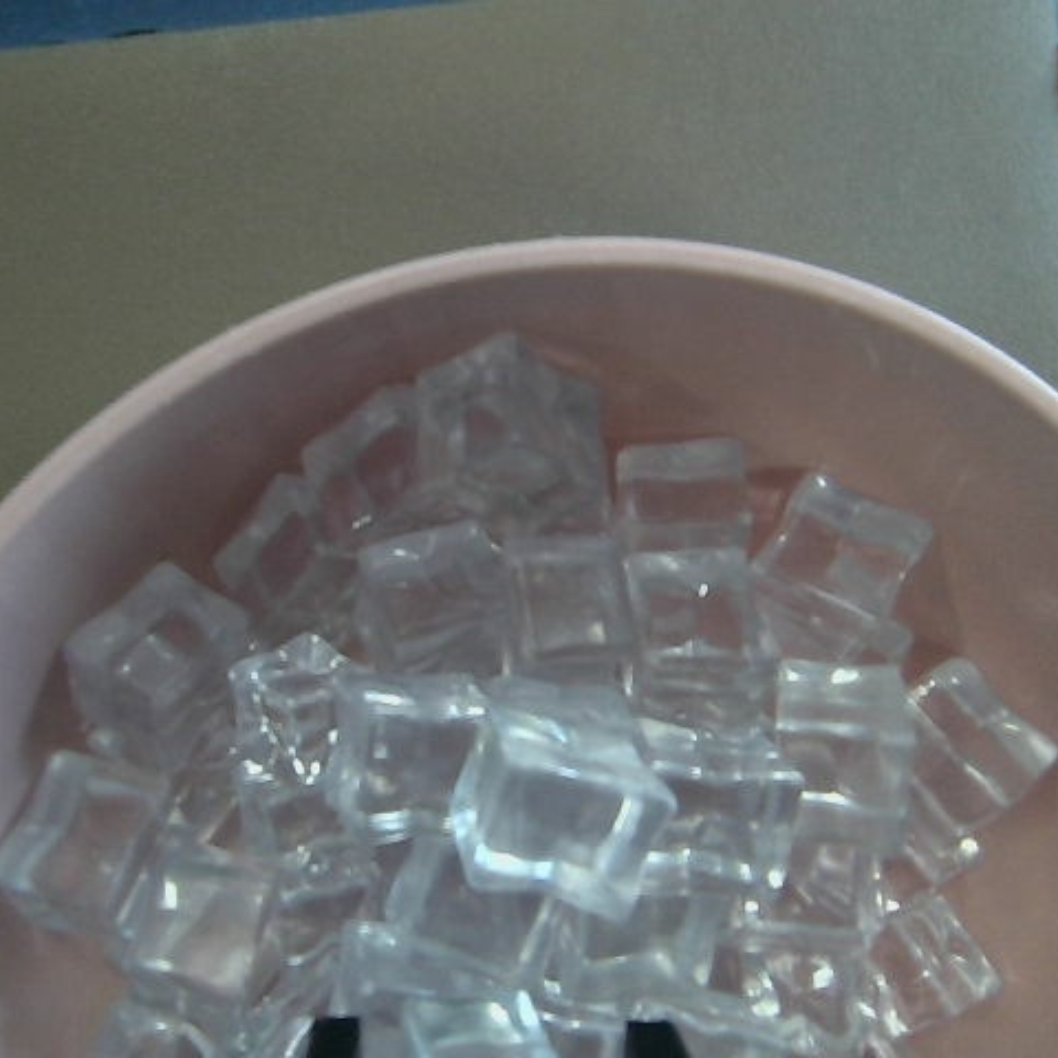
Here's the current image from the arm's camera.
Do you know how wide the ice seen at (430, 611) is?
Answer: 2.5 cm
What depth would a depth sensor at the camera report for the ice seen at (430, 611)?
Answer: 17.3 cm
